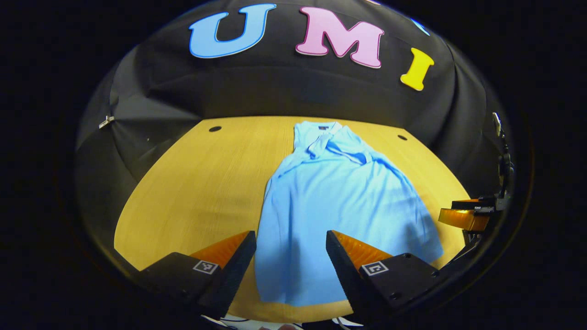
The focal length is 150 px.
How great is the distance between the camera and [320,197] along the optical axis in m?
0.273

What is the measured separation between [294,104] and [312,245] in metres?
0.570

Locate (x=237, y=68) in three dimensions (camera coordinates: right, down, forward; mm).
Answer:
(-212, -407, 381)

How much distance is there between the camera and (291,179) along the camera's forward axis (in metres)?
0.306

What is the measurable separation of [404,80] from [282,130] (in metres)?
0.632

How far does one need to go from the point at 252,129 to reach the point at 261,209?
0.362 m

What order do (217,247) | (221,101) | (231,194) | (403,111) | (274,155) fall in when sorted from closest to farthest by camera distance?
1. (217,247)
2. (231,194)
3. (274,155)
4. (221,101)
5. (403,111)

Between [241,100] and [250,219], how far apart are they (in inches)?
20.88

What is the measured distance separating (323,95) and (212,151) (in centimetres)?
47.1

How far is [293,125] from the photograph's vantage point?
538mm

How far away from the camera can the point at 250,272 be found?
0.150 metres

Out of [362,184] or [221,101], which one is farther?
[221,101]

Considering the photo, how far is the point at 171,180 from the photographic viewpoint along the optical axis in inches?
10.54

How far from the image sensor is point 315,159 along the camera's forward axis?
0.355 meters

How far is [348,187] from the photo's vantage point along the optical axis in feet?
0.966

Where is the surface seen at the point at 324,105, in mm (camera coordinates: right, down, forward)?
(118, -302, 570)

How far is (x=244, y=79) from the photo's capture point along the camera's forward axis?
0.434 meters

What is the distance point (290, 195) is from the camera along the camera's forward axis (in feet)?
0.901

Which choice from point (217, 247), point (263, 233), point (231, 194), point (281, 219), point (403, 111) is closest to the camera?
point (217, 247)

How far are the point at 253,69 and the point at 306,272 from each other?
638 mm

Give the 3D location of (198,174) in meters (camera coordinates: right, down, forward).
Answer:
(-0.230, 0.018, 0.295)

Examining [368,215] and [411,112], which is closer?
[368,215]
